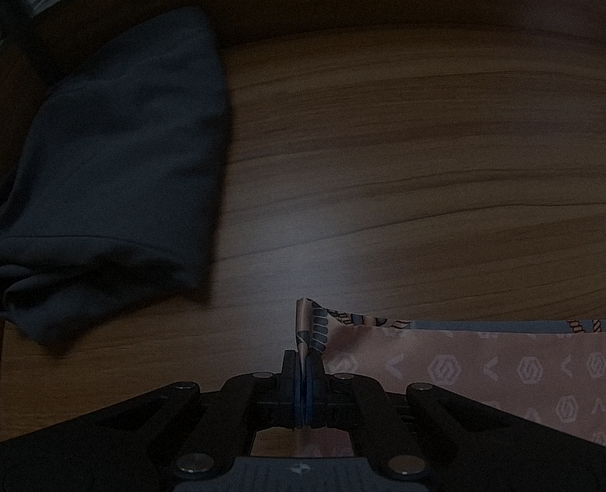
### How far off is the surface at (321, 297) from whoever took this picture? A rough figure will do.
That's 21 centimeters.

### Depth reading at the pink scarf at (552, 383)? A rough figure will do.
I'd say 16 centimeters.

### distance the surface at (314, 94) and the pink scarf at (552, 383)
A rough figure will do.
Looks like 28 centimeters.

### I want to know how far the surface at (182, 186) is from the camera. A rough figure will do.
Its depth is about 21 centimeters.

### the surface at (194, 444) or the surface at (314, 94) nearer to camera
The surface at (194, 444), it seems.

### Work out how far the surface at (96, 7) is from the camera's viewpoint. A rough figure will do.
It's about 27 centimeters away.

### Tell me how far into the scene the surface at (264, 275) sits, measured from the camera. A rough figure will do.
It's 22 centimeters away.

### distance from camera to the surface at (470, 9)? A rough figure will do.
The depth is 33 centimeters.

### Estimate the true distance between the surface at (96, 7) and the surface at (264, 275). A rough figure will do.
Close to 34 centimeters.

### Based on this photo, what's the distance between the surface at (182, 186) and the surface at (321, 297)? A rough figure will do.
Roughly 11 centimeters.

